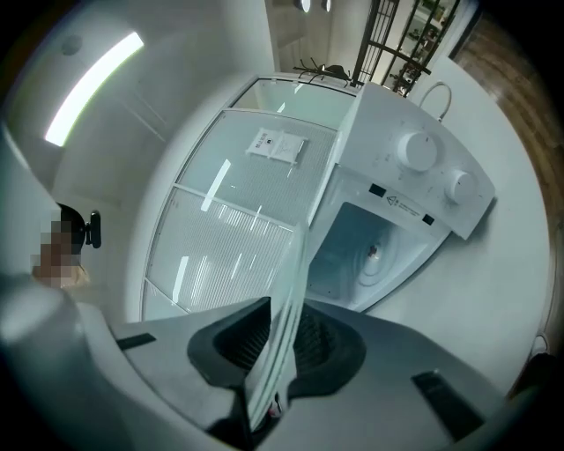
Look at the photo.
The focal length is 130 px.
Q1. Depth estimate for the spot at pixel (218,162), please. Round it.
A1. Around 1.11 m.

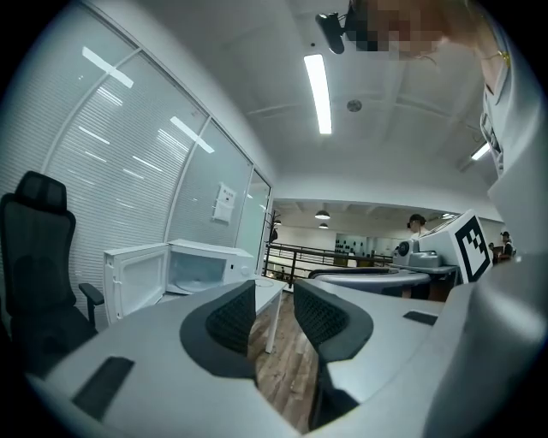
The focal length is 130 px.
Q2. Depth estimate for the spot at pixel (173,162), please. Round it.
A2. Around 0.94 m.

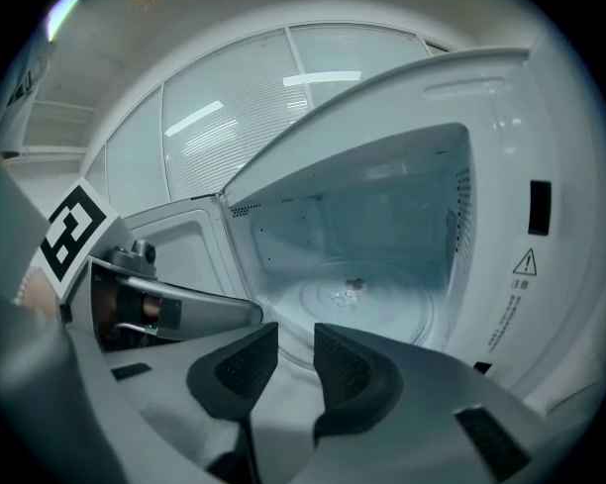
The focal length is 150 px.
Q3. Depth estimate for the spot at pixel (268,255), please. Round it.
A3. Around 0.30 m.

